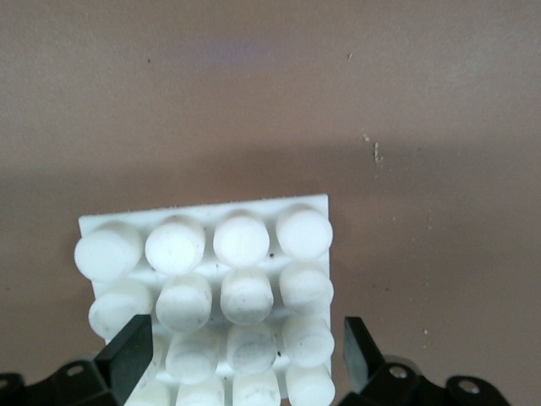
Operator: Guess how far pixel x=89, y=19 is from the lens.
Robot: 146 mm
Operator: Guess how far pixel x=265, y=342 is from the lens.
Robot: 175 mm
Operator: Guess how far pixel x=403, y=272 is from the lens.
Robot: 196 mm
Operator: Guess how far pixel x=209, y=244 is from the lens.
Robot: 173 mm
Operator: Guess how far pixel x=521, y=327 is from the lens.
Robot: 216 mm
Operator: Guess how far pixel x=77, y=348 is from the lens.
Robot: 181 mm
